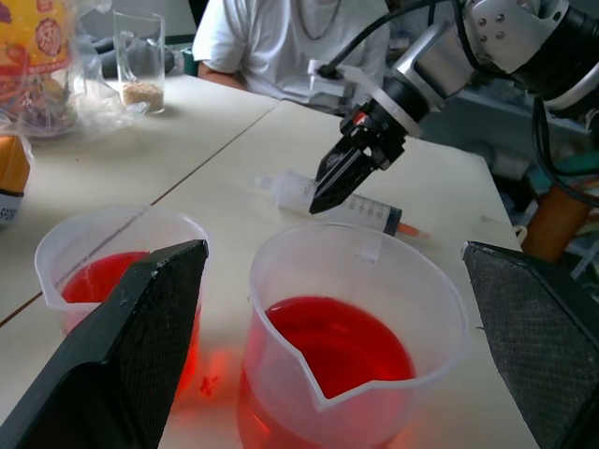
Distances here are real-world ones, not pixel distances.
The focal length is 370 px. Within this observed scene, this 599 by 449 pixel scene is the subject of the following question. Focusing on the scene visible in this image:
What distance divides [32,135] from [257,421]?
14.80 inches

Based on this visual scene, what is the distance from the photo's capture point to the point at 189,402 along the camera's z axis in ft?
0.667

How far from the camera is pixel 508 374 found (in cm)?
7.8

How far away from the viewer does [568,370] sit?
6.2 cm

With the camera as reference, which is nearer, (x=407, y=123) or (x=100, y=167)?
(x=407, y=123)

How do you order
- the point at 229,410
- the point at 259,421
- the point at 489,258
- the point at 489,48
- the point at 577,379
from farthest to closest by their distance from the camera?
the point at 489,48
the point at 229,410
the point at 259,421
the point at 489,258
the point at 577,379

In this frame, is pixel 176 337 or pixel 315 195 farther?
pixel 315 195

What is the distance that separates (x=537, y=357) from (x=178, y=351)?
0.071 meters

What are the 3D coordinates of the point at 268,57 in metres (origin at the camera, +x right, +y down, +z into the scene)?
(-0.075, -0.413, 0.900)

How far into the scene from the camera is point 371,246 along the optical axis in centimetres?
19.9

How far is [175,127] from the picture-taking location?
49.8 cm

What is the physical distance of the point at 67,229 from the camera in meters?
0.174

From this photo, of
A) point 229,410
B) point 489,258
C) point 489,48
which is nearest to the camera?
point 489,258

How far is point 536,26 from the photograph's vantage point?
25.8 cm

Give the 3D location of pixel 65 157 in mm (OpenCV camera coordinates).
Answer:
(-243, -72, 382)

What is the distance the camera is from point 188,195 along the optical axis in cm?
37.1

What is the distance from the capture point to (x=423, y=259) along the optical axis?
18.2 centimetres

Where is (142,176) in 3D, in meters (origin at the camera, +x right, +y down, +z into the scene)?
(-0.163, -0.052, 0.385)

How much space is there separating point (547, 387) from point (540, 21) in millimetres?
287

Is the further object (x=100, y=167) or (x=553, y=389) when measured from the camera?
(x=100, y=167)

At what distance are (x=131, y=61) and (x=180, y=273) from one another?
504mm

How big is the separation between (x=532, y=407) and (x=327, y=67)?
0.329 m

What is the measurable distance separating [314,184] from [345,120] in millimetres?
66
